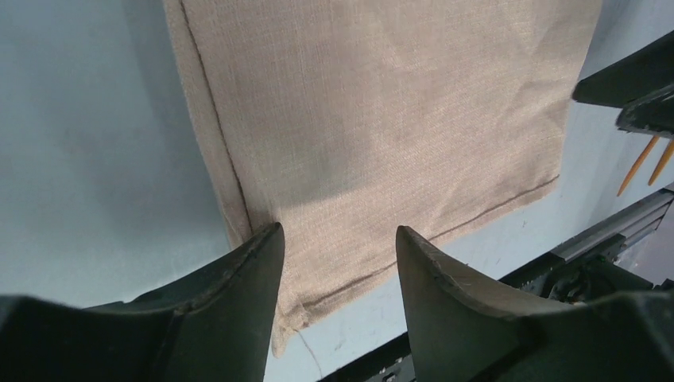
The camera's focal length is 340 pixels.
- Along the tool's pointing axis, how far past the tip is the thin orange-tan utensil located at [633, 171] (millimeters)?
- The forward offset of the thin orange-tan utensil located at [633, 171] from the gripper's fingertips along the tool axis is 198 mm.
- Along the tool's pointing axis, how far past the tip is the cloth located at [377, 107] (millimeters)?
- The forward offset of the cloth located at [377, 107] from the gripper's fingertips along the tool axis is 48 mm.
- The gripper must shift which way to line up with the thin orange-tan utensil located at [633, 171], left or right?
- Measured against the claw, the thin orange-tan utensil located at [633, 171] lies right.
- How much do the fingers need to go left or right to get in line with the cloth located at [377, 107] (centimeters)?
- In the left-right direction, the cloth located at [377, 107] is displaced from the claw by 2.0 cm right.
